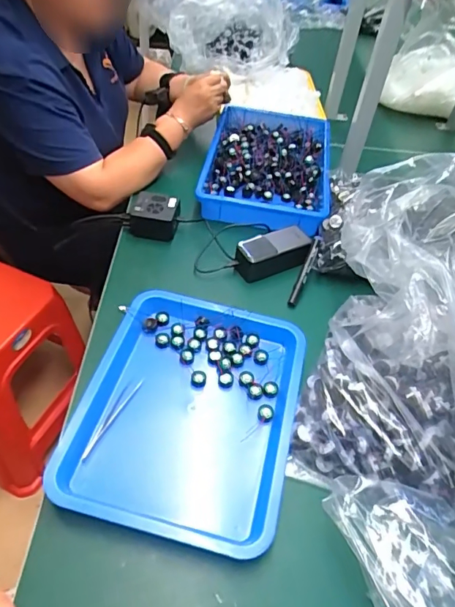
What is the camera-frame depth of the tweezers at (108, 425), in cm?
58.8
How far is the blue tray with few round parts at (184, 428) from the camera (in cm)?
60.5
